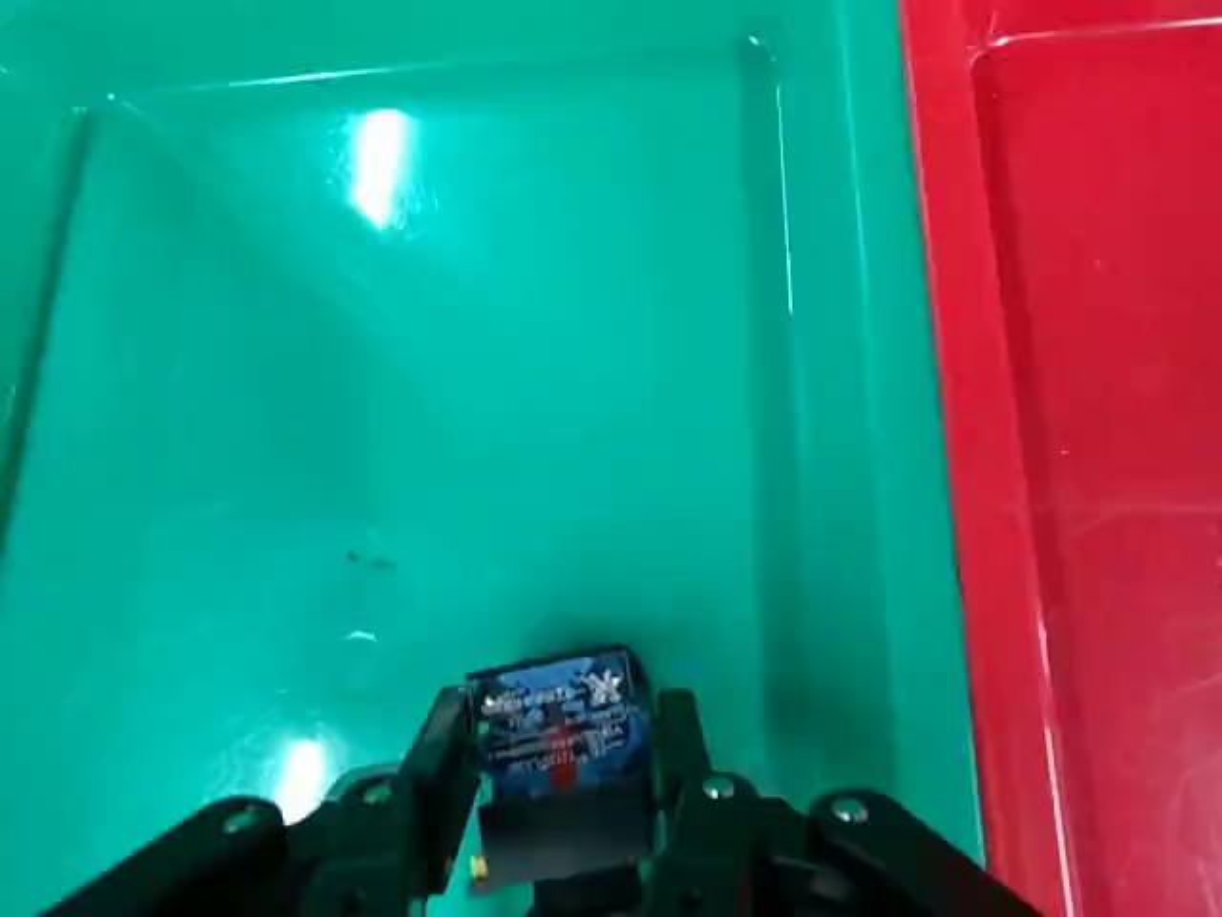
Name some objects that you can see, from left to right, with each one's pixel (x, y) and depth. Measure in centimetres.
- green plastic tray: [359, 358]; 20.2 cm
- red plastic tray: [1070, 151]; 19.0 cm

